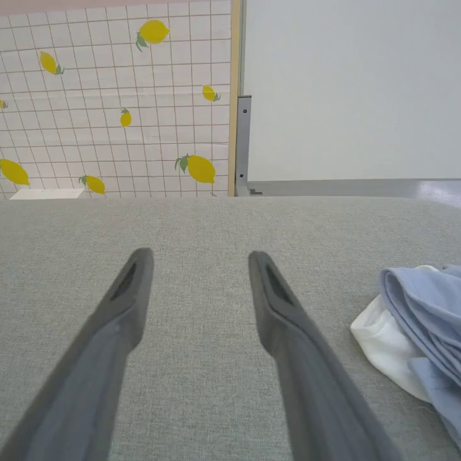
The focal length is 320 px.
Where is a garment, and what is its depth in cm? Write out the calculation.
Location: (389, 349)
Endpoints: (376, 368), (411, 342)
Size in pixels = sqrt((411 - 376)^2 + (368 - 342)^2) = 44 px
Actual size: about 3.0 cm
Distance from the camera = focal length * actual size / size in pixels = 320 * 3.0 / 44 = 21.8 cm
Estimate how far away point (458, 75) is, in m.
0.92
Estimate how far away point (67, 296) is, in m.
0.29
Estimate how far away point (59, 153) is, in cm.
96.8
